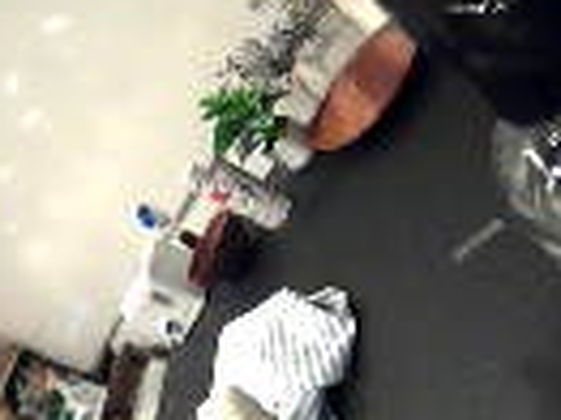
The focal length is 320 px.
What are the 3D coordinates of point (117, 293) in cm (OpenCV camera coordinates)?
(-71.9, 38.1, 134.6)

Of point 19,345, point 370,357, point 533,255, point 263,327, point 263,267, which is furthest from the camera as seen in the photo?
point 19,345

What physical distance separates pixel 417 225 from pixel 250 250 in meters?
0.468

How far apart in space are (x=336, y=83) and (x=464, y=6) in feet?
2.065

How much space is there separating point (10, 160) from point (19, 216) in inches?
10.56

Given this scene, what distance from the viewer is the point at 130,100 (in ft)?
2.663

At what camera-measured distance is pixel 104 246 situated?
116.1 cm

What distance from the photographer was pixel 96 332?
157.6cm

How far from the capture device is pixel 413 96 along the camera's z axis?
1.423ft

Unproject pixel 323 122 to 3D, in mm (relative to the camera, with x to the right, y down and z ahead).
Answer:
(81, -166, 599)

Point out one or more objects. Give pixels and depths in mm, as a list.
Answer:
- small round wooden table [357,87]: 529 mm
- cloth [280,357]: 323 mm

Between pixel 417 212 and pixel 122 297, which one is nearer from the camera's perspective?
pixel 417 212

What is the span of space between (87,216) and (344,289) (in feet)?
3.387

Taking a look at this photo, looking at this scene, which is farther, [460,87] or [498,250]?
[460,87]

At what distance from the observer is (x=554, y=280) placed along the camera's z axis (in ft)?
0.583

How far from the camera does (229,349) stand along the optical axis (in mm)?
393

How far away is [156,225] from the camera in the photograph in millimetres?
784

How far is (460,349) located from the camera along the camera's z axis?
22.2 cm
